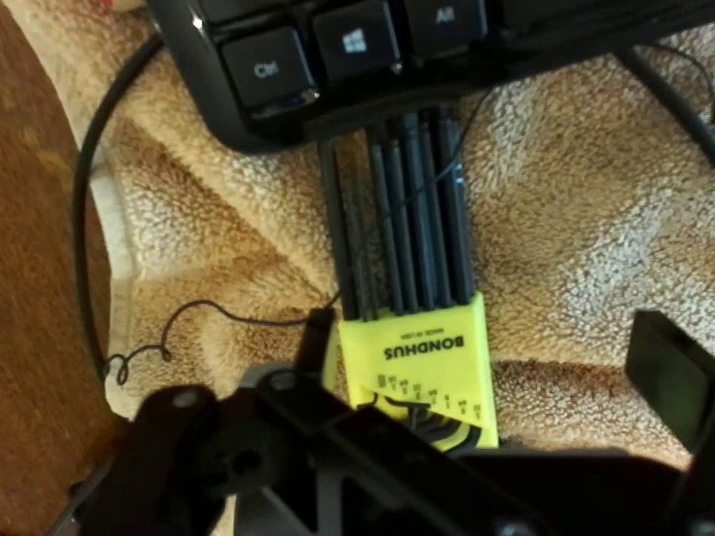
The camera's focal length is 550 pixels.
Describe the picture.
A gripper is over a tan towel on a brown surface, with a yellow holder of black hex keys, part of a black keyboard and some dark cables in view.
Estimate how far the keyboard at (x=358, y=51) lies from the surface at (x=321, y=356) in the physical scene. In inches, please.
3.1 inches.
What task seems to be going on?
Possibly picking up or handling items on a towel
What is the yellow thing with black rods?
It is a Bondhus hex key set in a yellow plastic holder.
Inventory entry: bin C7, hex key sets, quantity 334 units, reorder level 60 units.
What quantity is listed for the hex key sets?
334 units
